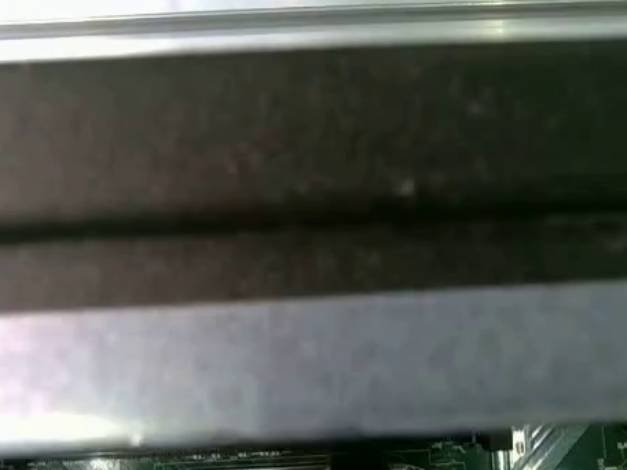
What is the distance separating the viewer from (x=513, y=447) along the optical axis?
0.548 ft

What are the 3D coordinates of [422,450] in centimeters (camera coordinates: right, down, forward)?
(3.4, 6.7, 16.7)

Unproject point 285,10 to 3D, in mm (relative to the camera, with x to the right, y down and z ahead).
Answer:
(-11, -84, 205)

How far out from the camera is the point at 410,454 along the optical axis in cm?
16.7

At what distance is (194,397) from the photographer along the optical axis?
5.3 centimetres

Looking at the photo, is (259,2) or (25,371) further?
(259,2)

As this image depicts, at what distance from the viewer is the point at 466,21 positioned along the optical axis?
20.5 cm

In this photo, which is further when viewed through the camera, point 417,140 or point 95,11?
point 95,11

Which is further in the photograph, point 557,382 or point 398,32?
point 398,32

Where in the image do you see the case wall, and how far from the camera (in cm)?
(326, 186), 5.3 cm

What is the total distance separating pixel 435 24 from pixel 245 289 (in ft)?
0.595

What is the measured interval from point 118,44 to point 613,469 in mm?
224

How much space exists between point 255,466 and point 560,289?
13.8cm

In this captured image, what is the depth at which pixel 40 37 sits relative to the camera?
0.673ft

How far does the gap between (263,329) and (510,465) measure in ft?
0.478

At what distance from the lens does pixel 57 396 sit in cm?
5.3

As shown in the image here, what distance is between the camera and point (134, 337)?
5.3 centimetres

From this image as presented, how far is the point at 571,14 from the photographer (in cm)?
20.7
